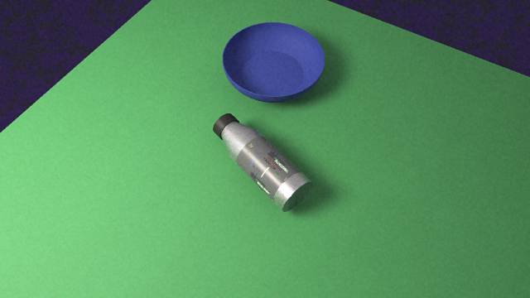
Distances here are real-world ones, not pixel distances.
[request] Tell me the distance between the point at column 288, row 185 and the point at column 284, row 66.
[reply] 20.7 cm
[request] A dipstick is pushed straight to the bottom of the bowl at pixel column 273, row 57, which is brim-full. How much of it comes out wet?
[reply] 3.1 cm
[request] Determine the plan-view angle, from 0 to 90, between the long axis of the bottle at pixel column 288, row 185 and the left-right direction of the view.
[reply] 49 degrees
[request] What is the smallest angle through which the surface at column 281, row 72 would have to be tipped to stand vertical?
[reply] 90 degrees
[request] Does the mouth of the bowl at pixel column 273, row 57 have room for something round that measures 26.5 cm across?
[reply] no
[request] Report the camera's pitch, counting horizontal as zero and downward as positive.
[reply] 58 degrees
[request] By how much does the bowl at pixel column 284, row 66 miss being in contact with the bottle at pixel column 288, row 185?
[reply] 3.5 cm
